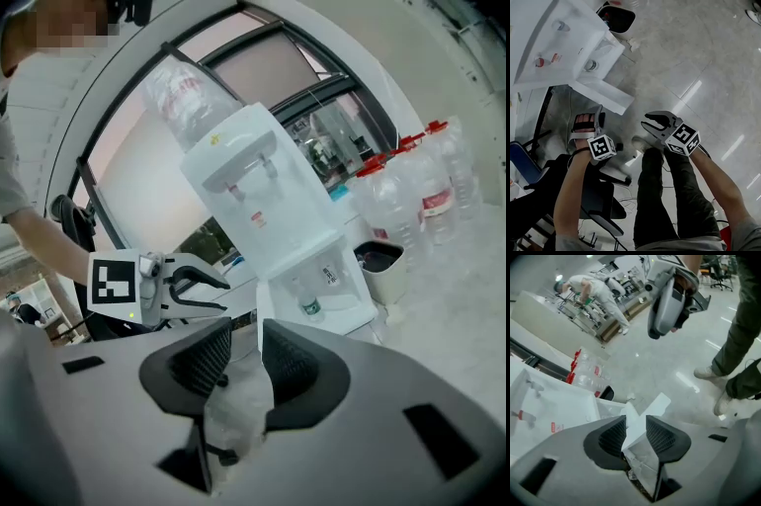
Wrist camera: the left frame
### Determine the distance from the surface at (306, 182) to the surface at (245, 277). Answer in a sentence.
The actual distance between the surface at (306, 182) and the surface at (245, 277) is close to 63.9 cm.

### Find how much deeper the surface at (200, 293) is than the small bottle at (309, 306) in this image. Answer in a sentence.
The surface at (200, 293) sits deeper in the scene than the small bottle at (309, 306), by 44.6 cm.

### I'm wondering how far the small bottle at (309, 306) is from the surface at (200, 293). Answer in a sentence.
distance from the surface at (200, 293) to the small bottle at (309, 306) is roughly 73.6 cm

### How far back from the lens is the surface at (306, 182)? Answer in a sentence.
From the viewpoint of this photo, the surface at (306, 182) is 37.2 cm away.

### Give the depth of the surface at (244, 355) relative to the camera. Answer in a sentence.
In this image, the depth of the surface at (244, 355) is roughly 74.8 cm.

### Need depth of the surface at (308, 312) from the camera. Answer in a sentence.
The surface at (308, 312) has a depth from the camera of 54.3 cm.

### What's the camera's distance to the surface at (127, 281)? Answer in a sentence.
The camera's distance to the surface at (127, 281) comes out to 14.4 cm.

